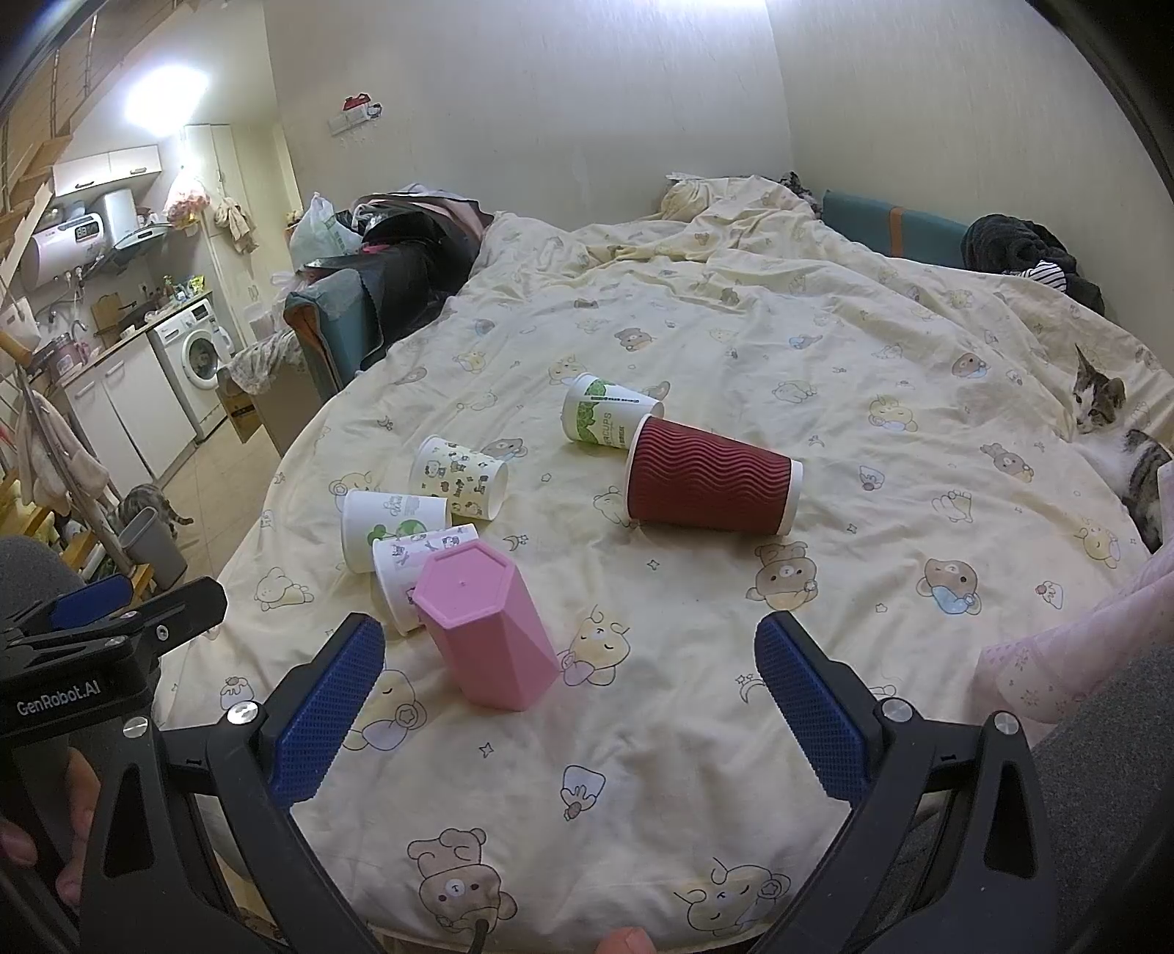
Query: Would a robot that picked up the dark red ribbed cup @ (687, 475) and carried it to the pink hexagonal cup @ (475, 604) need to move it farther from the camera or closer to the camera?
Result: closer
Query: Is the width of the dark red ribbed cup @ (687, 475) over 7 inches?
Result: no
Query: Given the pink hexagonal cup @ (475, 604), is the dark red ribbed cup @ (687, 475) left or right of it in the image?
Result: right
